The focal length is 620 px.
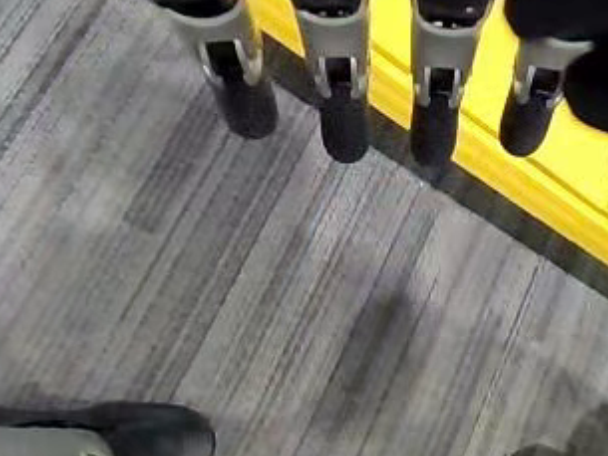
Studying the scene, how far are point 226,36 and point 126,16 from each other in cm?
52.5

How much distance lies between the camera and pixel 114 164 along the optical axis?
0.603m

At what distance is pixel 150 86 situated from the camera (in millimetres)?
617

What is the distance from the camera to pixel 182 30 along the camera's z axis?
13.6cm

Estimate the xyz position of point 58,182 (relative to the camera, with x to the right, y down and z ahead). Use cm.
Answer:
(-20.6, -3.7, 59.0)

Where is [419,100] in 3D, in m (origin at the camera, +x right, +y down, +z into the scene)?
(0.033, -0.036, 0.177)

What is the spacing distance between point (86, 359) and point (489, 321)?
0.408 metres

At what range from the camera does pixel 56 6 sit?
60.8 cm

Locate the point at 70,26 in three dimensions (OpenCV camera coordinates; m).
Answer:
(-0.198, -0.174, 0.609)

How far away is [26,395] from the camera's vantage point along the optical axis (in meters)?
0.565

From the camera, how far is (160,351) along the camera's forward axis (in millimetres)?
593

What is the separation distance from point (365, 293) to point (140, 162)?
24.7 centimetres

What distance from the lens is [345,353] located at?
2.083ft

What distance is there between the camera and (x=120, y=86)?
2.007 feet

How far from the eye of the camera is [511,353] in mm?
683

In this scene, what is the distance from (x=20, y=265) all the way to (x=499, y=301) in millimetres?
472

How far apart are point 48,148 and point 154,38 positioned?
137 millimetres

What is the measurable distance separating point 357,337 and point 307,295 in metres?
0.069
